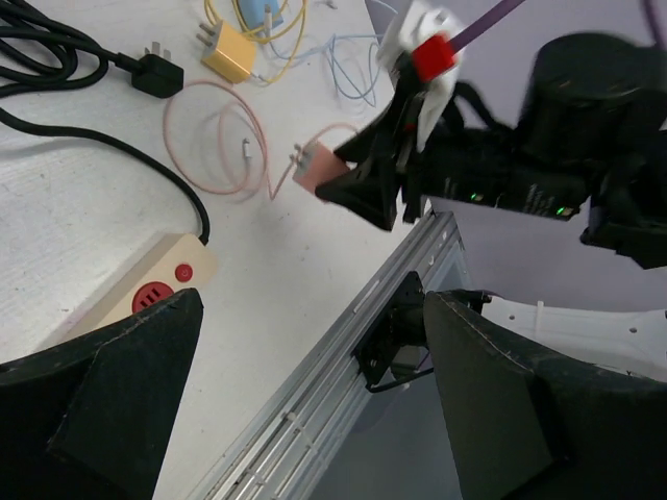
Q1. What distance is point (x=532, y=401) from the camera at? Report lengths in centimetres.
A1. Estimated at 7.2 centimetres.

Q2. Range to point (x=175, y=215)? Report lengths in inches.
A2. 14.6 inches.

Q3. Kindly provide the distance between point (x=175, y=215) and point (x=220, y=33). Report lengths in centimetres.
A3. The distance is about 18.0 centimetres.

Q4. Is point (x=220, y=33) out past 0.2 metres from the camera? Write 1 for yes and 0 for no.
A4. 1

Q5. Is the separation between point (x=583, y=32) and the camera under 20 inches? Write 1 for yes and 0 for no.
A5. 1

